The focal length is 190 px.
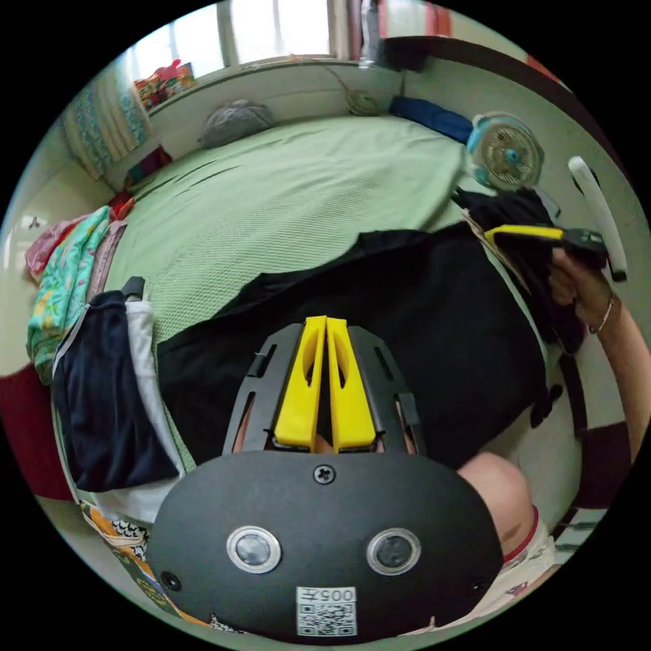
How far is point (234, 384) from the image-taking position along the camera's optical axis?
0.215 metres

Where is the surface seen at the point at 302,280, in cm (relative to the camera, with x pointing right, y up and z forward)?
(-3.5, 6.5, 24.8)

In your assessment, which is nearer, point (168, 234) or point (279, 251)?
point (279, 251)

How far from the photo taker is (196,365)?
21.9 centimetres

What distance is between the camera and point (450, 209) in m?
0.313

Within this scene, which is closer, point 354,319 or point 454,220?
point 354,319

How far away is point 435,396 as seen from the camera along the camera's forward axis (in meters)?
0.207

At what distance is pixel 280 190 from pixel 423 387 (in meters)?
0.470

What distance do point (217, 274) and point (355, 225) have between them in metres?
0.252

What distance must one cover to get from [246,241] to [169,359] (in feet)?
0.762

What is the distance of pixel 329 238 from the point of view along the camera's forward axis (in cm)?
29.8

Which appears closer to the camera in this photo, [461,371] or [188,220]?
[461,371]

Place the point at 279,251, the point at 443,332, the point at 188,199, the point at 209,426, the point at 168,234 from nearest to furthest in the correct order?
the point at 209,426, the point at 443,332, the point at 279,251, the point at 168,234, the point at 188,199

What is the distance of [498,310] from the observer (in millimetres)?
231

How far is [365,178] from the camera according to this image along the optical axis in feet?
1.179

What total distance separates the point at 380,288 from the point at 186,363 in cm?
29.1

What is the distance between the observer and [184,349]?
222 millimetres

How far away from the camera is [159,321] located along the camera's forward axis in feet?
0.813

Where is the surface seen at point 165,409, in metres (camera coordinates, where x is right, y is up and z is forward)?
(-0.245, -0.120, 0.207)

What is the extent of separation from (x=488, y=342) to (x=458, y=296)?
84 millimetres

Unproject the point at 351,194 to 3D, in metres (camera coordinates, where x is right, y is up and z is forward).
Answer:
(0.048, 0.283, 0.340)

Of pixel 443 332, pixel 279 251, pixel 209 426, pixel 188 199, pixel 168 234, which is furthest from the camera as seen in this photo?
pixel 188 199

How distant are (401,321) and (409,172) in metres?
0.441
